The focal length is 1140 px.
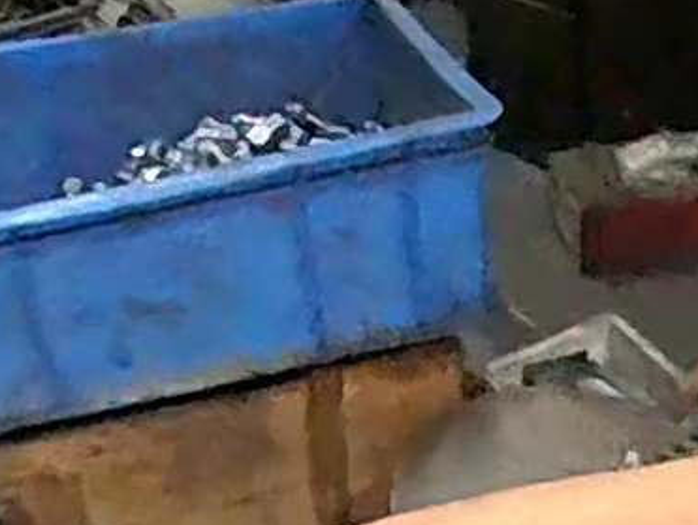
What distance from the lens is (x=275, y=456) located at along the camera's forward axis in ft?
2.420

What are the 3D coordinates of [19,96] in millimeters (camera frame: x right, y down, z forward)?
(-251, -126, 854)

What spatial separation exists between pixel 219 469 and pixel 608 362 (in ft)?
1.162

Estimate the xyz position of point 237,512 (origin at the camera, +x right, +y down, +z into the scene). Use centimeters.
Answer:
(-7.4, 16.5, 75.7)

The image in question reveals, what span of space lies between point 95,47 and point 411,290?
33.4 cm

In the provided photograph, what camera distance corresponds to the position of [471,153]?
64.5 cm

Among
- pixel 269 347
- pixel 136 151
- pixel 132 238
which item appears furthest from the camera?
pixel 136 151

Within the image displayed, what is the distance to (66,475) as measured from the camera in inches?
27.67

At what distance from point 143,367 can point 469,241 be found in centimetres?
20.8

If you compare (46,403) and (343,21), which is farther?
(343,21)

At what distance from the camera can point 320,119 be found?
0.908m

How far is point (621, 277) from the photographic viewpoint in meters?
2.601

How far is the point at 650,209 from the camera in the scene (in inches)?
96.73

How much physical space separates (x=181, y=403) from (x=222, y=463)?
0.059m

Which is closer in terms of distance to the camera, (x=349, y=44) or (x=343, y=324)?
(x=343, y=324)

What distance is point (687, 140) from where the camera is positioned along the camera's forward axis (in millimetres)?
2383

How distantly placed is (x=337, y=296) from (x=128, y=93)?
300mm

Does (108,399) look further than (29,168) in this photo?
No

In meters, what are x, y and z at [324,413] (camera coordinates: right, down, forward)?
(-0.016, 0.096, 0.730)

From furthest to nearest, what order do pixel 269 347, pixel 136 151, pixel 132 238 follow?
pixel 136 151 → pixel 269 347 → pixel 132 238

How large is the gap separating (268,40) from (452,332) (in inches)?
11.53

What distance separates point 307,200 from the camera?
0.639 metres

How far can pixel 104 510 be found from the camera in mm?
725
